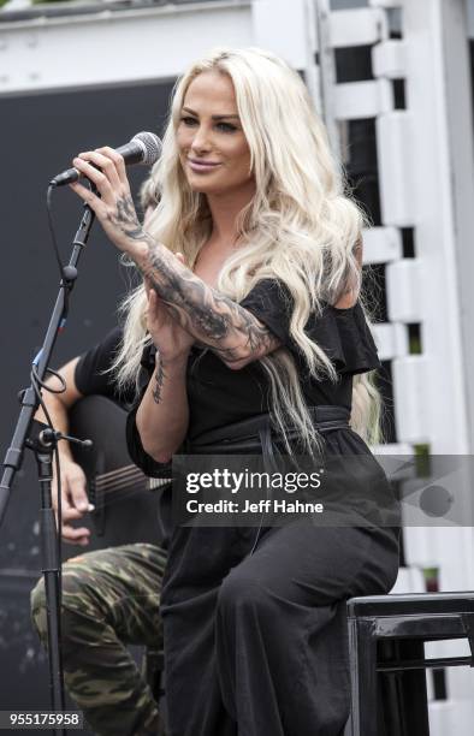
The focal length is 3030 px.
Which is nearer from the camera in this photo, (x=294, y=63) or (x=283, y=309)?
(x=283, y=309)

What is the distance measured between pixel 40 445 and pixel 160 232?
2.71 ft

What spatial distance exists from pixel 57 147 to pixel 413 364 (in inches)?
49.4

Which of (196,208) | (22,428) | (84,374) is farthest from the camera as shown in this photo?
(84,374)

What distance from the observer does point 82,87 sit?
8594mm

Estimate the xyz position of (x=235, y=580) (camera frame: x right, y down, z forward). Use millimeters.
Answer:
(-3, 391, 5570)

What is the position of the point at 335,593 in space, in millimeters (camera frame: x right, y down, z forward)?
(185, 425, 5703)

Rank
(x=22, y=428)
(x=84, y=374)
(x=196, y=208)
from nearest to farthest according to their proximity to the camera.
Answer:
(x=22, y=428) → (x=196, y=208) → (x=84, y=374)

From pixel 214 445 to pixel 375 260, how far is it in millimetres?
2352

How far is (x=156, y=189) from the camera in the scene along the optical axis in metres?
7.00

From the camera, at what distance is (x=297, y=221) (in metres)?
6.06

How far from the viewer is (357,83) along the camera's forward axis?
327 inches

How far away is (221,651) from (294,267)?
0.75 metres

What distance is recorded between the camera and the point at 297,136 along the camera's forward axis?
20.0ft

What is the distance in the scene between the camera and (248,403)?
593cm

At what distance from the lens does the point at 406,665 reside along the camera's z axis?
212 inches

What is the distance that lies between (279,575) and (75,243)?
2.35 ft

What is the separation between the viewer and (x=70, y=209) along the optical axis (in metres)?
8.58

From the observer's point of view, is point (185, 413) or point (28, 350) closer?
point (185, 413)

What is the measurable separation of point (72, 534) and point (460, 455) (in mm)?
1153

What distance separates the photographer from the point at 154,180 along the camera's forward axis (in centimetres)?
684

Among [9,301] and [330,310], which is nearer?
[330,310]

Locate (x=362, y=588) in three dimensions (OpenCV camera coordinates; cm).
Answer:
(24, 42, 580)
